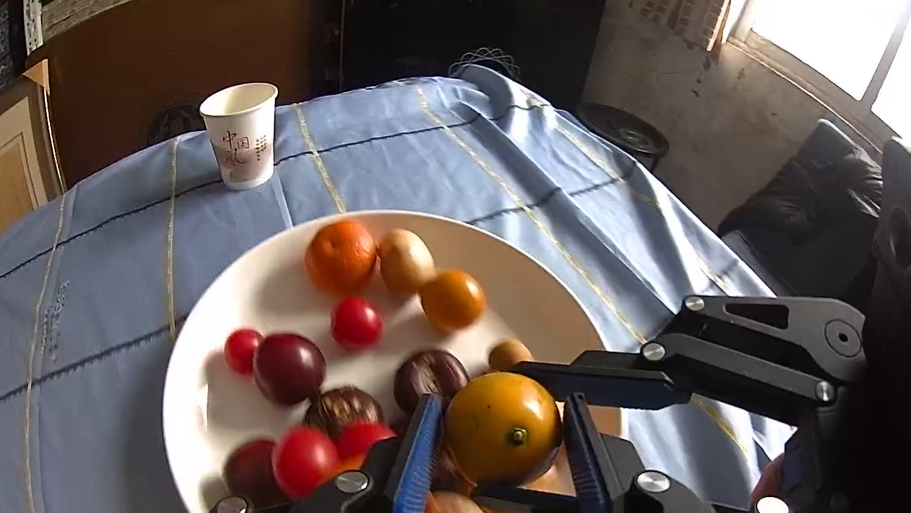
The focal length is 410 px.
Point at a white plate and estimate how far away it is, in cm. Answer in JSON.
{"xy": [197, 400], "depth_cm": 16.9}
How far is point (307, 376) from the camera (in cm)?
18.6
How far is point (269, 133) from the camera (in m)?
0.298
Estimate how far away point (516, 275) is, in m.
0.279
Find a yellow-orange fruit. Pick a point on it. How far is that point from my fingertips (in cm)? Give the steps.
Where the fingertips would meet: at (500, 412), depth ≈ 13.1 cm
Yellow-orange fruit: at (504, 426), depth ≈ 10.6 cm
Forward = object depth - fingertip depth = 10.6 - 13.1 = -2.5 cm
Right of the fingertips ≈ 0.1 cm
Down from the fingertips ≈ -0.2 cm
Total distance = √(forward² + right² + down²) = √((-2.5)² + 0.1² + (-0.2)²) = 2.5 cm
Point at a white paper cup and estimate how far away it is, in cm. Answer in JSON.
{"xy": [240, 136], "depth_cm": 26.8}
